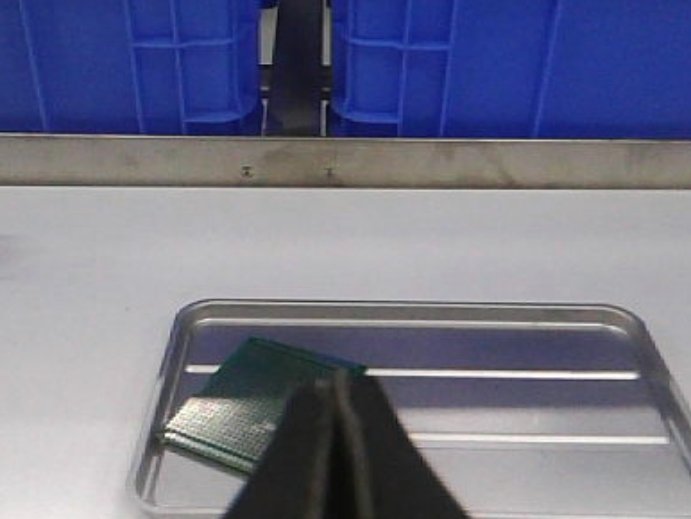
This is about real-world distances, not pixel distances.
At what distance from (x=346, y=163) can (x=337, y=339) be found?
0.183 m

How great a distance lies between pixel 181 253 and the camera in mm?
524

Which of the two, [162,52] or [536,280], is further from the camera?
[162,52]

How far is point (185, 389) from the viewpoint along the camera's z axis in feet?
1.354

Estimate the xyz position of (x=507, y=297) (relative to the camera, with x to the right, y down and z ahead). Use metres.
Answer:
(0.089, 0.021, 0.491)

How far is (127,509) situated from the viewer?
35.3 centimetres

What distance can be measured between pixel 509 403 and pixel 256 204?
0.238 meters

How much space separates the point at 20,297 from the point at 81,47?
17.4 cm

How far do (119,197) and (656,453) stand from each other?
366mm

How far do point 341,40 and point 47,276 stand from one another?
0.238 meters

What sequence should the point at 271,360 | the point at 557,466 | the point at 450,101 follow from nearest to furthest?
the point at 557,466 → the point at 271,360 → the point at 450,101

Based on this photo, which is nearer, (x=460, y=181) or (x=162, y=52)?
(x=162, y=52)

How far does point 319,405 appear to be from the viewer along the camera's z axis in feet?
0.348

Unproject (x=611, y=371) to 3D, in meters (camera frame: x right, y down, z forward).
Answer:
(0.127, 0.053, 0.433)

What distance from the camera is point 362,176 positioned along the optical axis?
604 mm

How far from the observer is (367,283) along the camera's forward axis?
50.0 cm

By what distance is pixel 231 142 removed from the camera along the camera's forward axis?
23.19 inches

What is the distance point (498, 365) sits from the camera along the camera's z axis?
17.09 inches

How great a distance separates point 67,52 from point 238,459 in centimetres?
31.3

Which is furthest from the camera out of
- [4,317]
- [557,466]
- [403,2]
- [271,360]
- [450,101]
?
[450,101]

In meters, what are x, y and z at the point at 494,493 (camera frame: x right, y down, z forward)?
(0.060, 0.093, 0.362)

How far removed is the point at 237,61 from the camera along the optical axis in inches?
22.38

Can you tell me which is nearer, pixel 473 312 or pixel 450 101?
pixel 473 312
